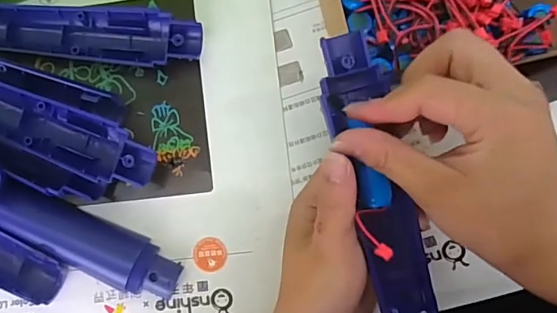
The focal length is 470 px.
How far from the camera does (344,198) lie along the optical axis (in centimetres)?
25.0

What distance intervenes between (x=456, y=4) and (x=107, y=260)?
25.8 cm

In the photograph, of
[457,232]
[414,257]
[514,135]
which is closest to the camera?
[514,135]

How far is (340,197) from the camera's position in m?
0.250

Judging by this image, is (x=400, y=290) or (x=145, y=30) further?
(x=145, y=30)

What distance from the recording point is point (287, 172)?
0.328 meters

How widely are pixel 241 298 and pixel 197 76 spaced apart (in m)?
0.157

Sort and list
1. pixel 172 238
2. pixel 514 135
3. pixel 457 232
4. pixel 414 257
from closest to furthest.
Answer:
pixel 514 135 → pixel 457 232 → pixel 414 257 → pixel 172 238

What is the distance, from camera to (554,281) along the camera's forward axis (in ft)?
0.779

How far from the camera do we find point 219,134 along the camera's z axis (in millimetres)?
328

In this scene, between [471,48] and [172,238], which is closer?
[471,48]

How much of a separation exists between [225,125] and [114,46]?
0.097m

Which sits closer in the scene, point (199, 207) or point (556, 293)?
point (556, 293)

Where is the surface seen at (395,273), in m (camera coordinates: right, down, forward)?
(0.062, 0.064, 0.265)

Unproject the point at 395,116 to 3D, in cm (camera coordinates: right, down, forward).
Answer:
(5.7, -2.0, 24.2)

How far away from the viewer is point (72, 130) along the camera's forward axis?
12.25 inches

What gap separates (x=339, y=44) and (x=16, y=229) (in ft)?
0.764

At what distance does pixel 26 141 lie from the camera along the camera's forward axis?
0.983ft

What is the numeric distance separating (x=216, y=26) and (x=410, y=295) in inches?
8.52

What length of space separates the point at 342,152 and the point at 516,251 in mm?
92

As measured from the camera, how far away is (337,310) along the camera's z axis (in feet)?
0.857

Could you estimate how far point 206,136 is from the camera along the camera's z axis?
32.8 cm

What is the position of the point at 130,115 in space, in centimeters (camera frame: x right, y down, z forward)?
(-10.6, -2.9, 32.8)
